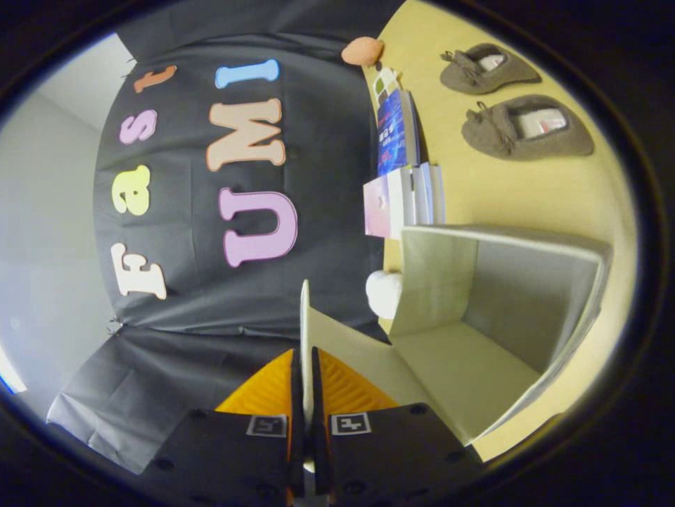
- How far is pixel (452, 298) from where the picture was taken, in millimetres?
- 326 millimetres
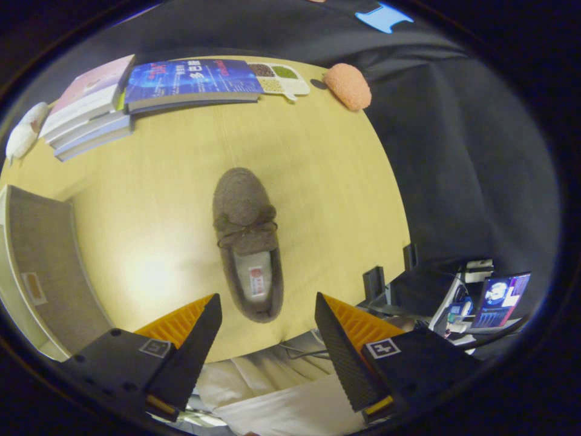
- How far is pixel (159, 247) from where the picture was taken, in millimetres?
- 238 millimetres
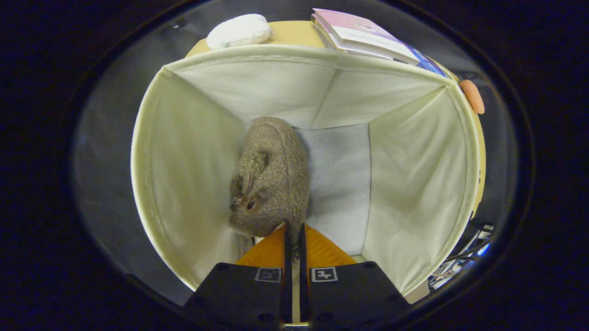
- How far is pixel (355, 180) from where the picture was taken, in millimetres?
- 208 millimetres
